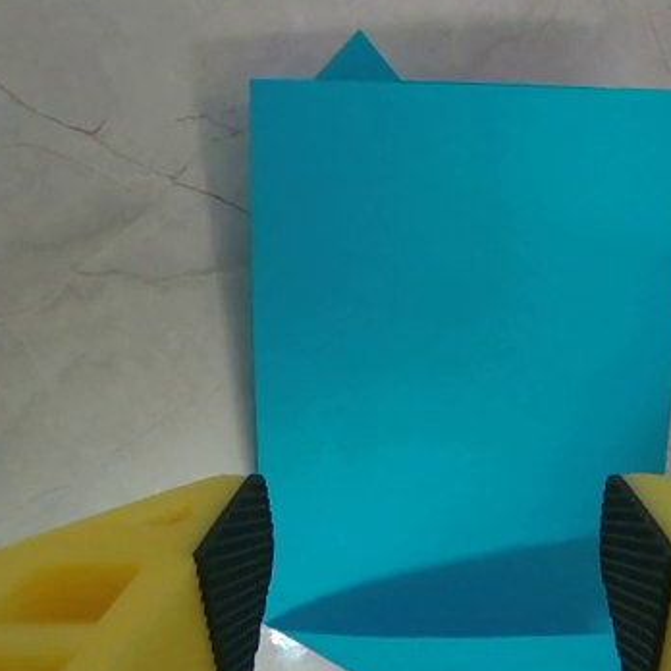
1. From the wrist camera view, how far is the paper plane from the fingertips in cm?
5.6cm
